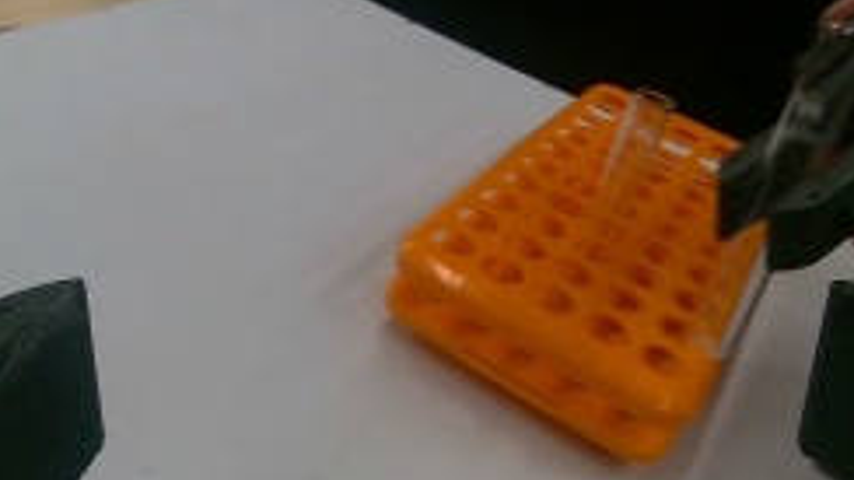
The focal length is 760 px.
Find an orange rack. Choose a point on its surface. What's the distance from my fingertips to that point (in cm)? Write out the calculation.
Where the fingertips would meet: at (439, 341), depth ~ 11.2 cm
Orange rack: at (579, 289), depth ~ 29.4 cm
Ahead = object depth - fingertip depth = 29.4 - 11.2 = 18.2 cm
Right of the fingertips ~ 7.2 cm
Down from the fingertips ~ -0.9 cm
Distance = sqrt(ahead**2 + right**2 + down**2) = sqrt(18.2**2 + 7.2**2 + (-0.9)**2) = 19.6 cm
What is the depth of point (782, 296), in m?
0.406
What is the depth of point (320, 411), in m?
0.282
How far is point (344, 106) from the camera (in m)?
0.467
